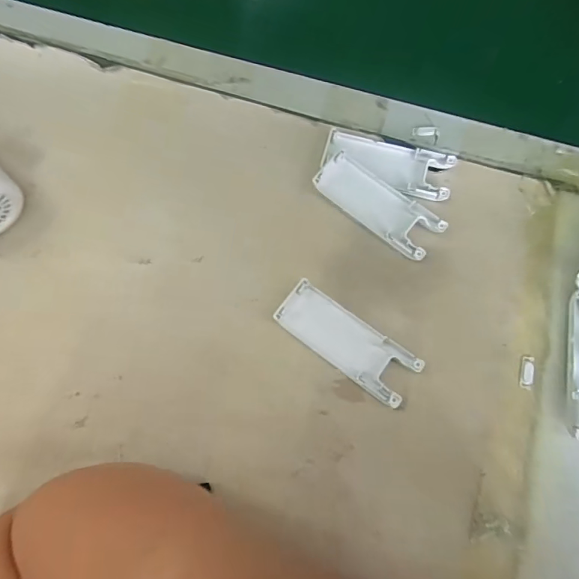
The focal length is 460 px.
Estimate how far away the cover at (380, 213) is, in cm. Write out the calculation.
Endpoints: (314, 176), (426, 253)
True size ≈ 10.8 cm
Size in pixels = sqrt((426 - 314)^2 + (253 - 176)^2) = 136 px
Depth = focal length * true size / size in pixels = 460 * 10.8 / 136 = 36.5 cm
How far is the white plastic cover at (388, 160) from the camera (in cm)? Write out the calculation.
Endpoints: (321, 161), (450, 191)
True size ≈ 10.9 cm
Size in pixels = sqrt((450 - 321)^2 + (191 - 161)^2) = 132 px
Depth = focal length * true size / size in pixels = 460 * 10.9 / 132 = 38.0 cm
